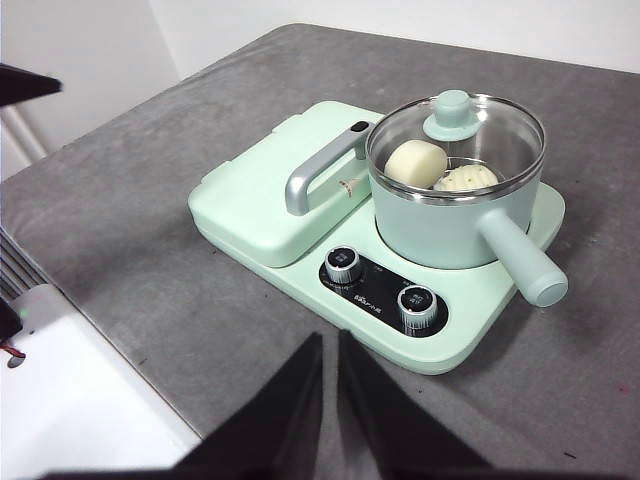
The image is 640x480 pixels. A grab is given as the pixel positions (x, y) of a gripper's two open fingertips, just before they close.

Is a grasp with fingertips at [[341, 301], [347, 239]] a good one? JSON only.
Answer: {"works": false, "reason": "blocked"}

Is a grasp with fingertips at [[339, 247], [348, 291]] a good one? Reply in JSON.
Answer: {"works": true}

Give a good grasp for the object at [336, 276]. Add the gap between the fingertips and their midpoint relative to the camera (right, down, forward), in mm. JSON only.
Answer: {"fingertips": [[319, 250], [372, 288]], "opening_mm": 75, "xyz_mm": [16, 29, 434]}

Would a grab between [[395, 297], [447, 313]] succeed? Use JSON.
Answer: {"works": true}

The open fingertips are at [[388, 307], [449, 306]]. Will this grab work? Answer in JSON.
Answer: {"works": true}

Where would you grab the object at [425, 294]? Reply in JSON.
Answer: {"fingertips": [[386, 310], [451, 310]]}

